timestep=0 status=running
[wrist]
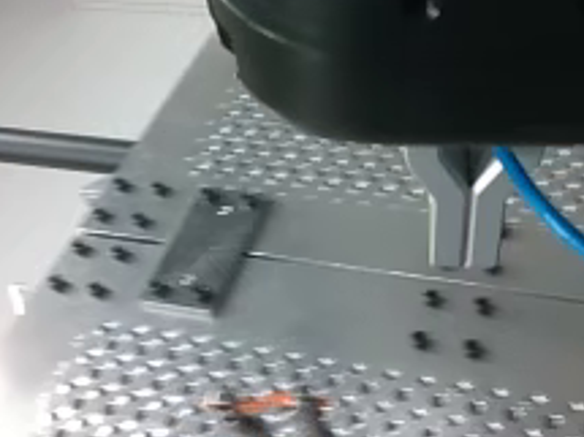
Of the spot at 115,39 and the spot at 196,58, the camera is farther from the spot at 115,39.
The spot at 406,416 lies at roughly 0.43 m from the camera.
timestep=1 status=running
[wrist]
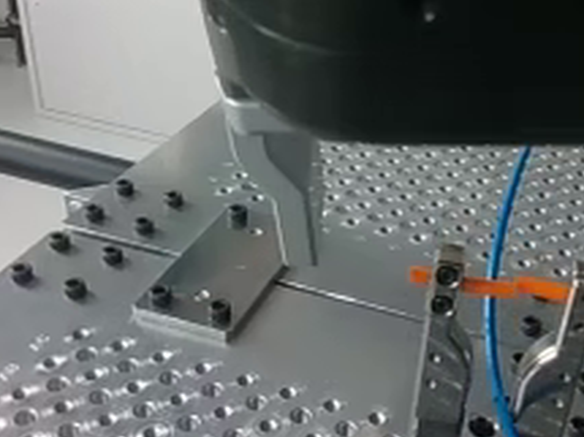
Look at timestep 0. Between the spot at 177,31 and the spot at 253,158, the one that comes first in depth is the spot at 253,158.
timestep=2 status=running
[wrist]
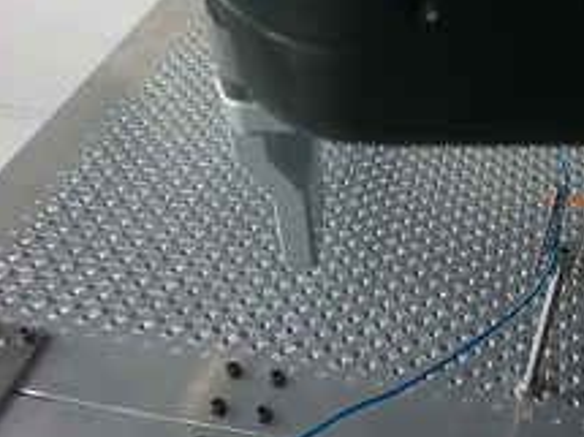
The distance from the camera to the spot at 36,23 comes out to 1.86 m.
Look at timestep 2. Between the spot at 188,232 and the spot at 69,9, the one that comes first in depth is the spot at 188,232.
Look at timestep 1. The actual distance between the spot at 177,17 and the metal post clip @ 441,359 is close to 1.71 m.
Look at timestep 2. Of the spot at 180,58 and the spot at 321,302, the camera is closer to the spot at 321,302.
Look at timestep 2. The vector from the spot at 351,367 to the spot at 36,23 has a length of 1.51 m.
